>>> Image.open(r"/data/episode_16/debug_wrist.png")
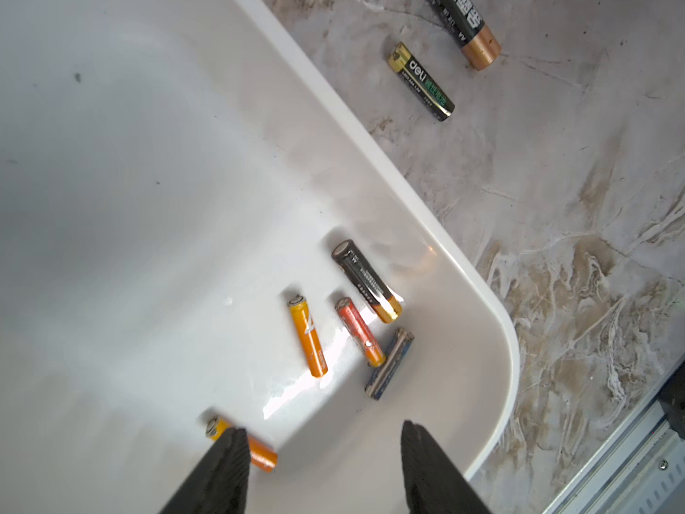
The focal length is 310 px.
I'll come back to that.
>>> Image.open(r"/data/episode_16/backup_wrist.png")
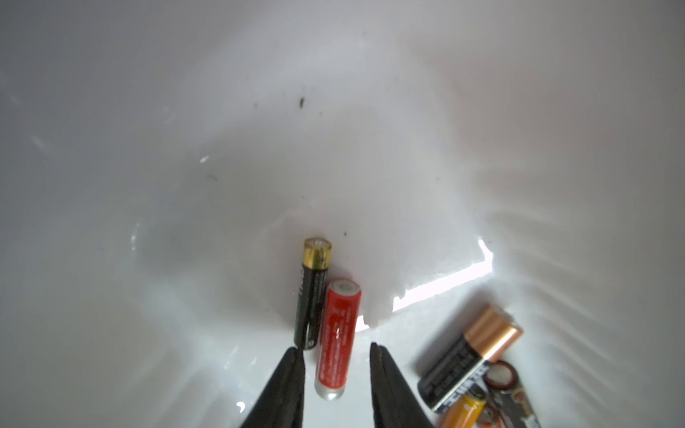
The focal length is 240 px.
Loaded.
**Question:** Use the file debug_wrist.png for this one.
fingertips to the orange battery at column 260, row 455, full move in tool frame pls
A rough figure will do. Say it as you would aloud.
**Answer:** Left: thirty-eight millimetres, down: eighty-three millimetres, forward: fifty-one millimetres

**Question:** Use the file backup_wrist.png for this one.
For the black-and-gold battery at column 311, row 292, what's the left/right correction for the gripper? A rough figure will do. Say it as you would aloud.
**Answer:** Left: eleven millimetres

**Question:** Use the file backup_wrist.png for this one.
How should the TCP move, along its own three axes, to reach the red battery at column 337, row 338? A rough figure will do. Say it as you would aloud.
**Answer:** Left: zero millimetres, up: seven millimetres, forward: three millimetres

